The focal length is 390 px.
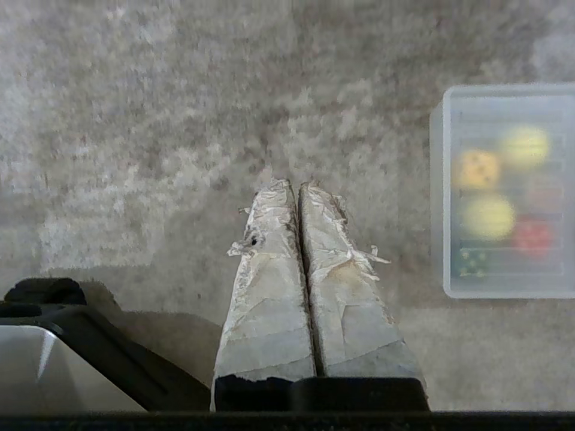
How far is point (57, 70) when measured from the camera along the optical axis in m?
0.576

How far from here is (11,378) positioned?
32.7 centimetres

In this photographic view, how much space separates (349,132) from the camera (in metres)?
0.579

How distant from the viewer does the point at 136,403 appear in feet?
1.128

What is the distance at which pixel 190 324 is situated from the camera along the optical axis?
580mm

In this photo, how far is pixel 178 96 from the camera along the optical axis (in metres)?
0.577

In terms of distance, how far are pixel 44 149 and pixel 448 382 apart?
70.7cm

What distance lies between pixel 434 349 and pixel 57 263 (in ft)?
1.924

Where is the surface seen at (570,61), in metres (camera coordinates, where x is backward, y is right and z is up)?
(-0.583, 0.406, 0.221)

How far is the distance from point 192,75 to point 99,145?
0.586ft

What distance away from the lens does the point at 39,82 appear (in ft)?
1.889

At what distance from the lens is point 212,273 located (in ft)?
1.903

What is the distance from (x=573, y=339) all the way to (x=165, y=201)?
2.092ft

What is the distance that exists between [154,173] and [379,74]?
365 millimetres

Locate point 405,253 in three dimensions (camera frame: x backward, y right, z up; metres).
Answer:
(-0.581, 0.171, -0.056)

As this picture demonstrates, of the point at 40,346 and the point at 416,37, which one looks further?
the point at 416,37

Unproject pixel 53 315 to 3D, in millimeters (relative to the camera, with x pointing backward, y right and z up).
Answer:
(-349, -222, -95)

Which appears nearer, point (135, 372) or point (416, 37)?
point (135, 372)

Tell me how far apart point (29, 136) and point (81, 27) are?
0.617ft

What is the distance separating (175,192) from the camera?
0.579 m

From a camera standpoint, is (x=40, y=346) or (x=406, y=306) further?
(x=406, y=306)
